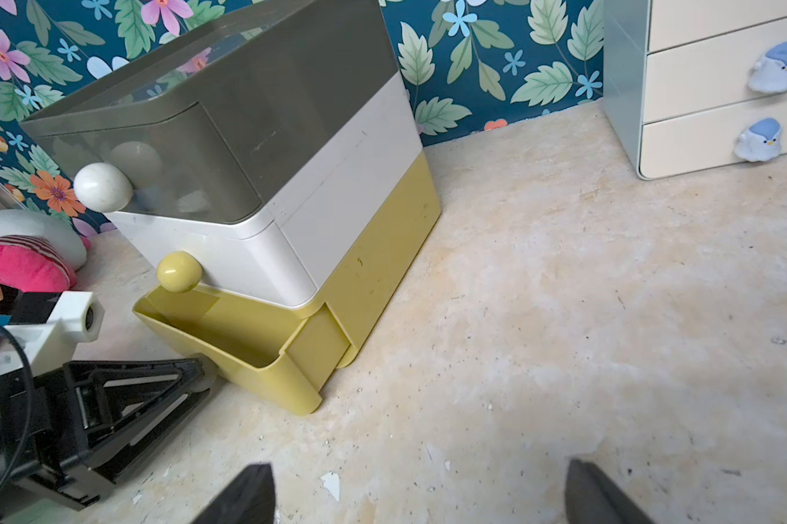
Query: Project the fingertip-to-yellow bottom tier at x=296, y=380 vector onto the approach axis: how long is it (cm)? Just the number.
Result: 14.9
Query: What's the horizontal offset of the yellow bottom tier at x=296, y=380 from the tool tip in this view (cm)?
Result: left by 8.1
